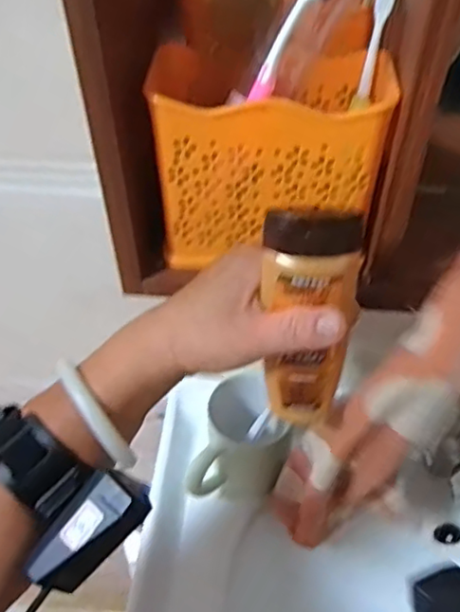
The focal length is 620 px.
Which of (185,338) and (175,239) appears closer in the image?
(185,338)

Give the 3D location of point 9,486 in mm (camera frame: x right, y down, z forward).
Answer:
(-115, 94, 320)

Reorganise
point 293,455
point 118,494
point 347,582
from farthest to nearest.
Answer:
point 347,582 > point 293,455 > point 118,494

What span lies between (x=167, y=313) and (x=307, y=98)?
16.1cm

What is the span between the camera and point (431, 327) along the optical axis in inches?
11.71

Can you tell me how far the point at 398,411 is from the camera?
33.4 centimetres

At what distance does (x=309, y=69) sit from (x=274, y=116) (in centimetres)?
6.7

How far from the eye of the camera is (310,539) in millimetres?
560

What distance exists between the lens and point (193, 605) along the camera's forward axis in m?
0.536

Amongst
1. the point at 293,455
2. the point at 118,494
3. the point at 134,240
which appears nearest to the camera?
the point at 118,494

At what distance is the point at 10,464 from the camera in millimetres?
323

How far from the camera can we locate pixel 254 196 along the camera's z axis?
366 millimetres

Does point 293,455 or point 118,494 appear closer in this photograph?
point 118,494

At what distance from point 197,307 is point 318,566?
1.156 ft

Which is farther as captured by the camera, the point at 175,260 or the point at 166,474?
the point at 166,474

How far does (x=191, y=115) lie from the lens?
1.085 ft

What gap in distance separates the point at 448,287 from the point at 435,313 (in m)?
0.014

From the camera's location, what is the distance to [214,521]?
1.919 ft

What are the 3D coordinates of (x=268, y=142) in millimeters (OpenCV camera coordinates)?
(21, -89, 340)

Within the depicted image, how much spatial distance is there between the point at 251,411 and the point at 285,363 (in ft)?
0.846

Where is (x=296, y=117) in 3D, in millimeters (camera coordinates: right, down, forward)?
(35, -99, 328)

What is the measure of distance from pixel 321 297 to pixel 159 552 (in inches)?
13.56

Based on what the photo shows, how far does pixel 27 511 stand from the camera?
1.065 ft
